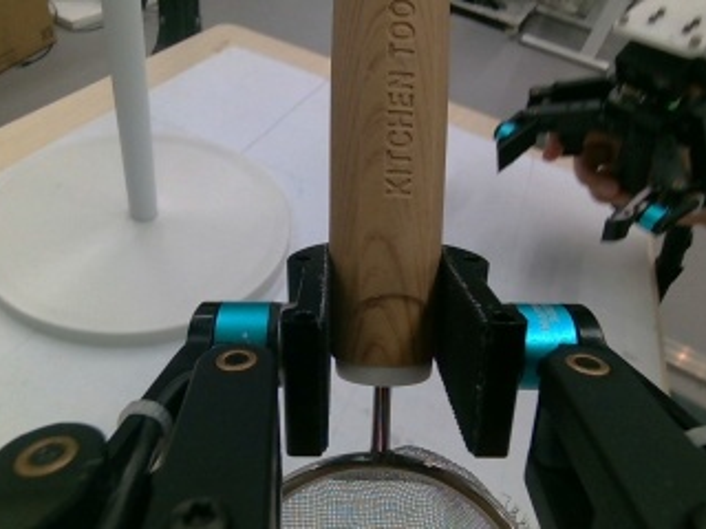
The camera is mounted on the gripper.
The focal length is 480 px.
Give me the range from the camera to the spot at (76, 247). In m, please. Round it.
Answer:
0.31 metres
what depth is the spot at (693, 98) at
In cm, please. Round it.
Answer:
30 centimetres
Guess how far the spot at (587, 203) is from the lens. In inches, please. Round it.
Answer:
20 inches
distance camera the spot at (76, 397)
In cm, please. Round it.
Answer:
25 centimetres
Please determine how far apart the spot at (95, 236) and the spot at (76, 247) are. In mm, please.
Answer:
15 millimetres
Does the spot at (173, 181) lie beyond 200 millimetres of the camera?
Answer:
yes
